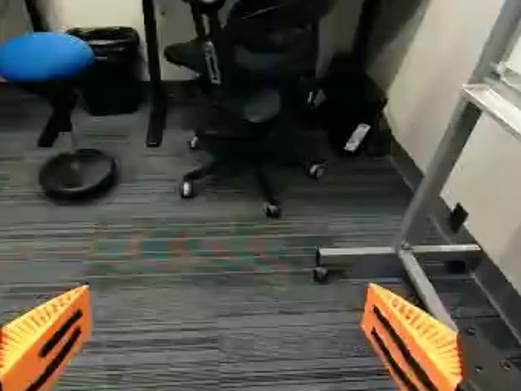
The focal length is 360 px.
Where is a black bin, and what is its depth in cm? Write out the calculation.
Pixel: (111, 88)
Edges: (103, 27), (109, 114)
Size in pixels = sqrt((109 - 103)^2 + (114 - 27)^2) = 87 px
Real size: about 45.3 cm
Distance from the camera = focal length * real size / size in pixels = 360 * 45.3 / 87 = 187.4 cm
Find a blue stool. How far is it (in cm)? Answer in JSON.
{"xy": [40, 62], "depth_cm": 115.2}
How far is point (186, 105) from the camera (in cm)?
224.0
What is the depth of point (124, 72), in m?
1.97
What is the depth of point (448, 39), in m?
1.37
